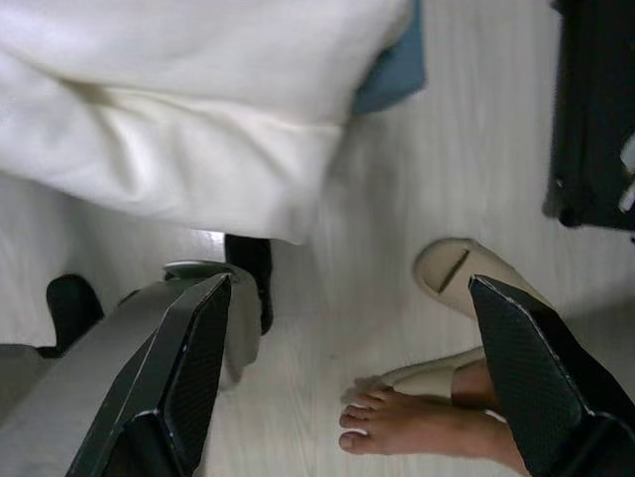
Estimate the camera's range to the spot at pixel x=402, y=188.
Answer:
~24.0 inches.
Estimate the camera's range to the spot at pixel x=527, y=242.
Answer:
~25.3 inches.
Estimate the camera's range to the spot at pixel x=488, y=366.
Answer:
~4.0 inches.
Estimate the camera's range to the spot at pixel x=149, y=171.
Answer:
~6.6 inches.
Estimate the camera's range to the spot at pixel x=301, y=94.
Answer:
~7.7 inches.
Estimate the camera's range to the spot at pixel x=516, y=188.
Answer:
~25.0 inches.
